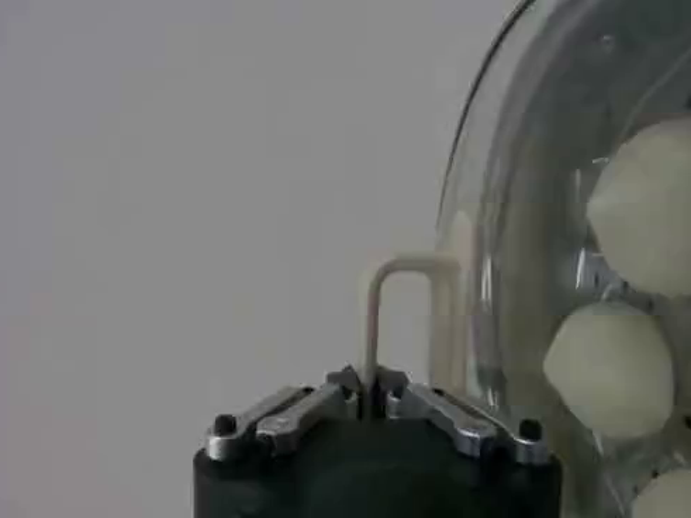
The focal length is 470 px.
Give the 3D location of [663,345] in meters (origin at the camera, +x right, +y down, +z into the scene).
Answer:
(0.159, 0.043, 0.230)

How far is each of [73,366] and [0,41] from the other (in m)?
0.331

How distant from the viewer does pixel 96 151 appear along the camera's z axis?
455 millimetres

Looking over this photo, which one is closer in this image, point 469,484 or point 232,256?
point 469,484

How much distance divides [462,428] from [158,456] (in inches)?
18.33

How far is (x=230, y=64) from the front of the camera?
43.9 cm

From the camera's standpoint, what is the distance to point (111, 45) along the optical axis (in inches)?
17.55

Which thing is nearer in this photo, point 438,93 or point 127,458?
point 438,93

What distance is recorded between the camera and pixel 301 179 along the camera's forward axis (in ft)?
1.492

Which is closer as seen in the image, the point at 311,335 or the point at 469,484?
the point at 469,484

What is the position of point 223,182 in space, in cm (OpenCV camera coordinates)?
(-11.9, -7.5, 45.4)

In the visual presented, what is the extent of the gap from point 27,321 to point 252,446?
0.469m

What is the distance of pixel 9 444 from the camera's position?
508 millimetres

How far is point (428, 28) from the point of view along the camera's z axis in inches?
17.08

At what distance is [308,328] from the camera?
47.7 centimetres

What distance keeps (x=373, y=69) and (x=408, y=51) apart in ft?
0.121

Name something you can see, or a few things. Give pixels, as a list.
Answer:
- steamed baozi (679, 207)

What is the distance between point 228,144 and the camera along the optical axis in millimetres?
449
